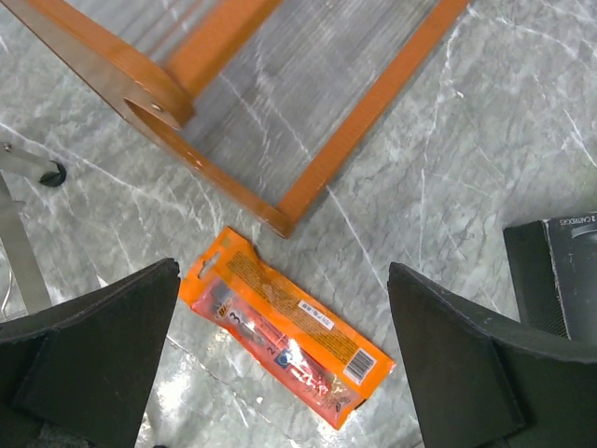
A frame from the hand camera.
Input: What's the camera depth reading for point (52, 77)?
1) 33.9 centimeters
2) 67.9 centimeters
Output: 1
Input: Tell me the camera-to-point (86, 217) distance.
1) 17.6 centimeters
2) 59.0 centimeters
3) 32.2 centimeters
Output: 3
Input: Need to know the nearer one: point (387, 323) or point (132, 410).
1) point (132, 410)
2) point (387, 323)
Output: 1
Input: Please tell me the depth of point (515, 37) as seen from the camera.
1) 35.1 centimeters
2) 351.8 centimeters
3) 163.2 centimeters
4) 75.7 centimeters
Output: 1
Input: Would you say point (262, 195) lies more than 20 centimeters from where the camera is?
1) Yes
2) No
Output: 1
